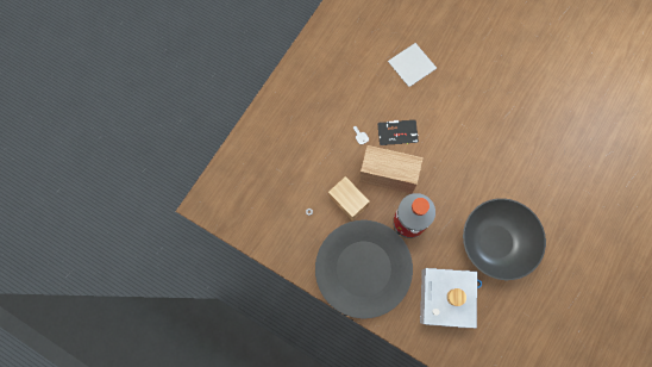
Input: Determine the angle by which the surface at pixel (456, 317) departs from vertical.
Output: around 90 degrees
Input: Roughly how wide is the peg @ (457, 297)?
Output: around 1.3 in
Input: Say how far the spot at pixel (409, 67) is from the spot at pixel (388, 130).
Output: around 6.3 in
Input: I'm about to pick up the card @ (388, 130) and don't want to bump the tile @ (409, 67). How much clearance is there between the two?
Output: around 3.1 in
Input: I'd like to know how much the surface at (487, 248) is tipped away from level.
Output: around 2 degrees
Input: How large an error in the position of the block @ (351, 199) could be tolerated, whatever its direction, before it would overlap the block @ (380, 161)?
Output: around 0.9 in
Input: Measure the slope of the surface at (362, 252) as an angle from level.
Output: around 0 degrees
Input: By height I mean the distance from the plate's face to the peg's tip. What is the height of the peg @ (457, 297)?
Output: around 0.9 in
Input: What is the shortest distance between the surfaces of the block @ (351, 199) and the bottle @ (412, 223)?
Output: around 2.3 in
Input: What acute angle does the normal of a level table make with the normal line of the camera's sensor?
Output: around 16 degrees
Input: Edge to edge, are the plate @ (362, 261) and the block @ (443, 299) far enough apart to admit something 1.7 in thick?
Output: no
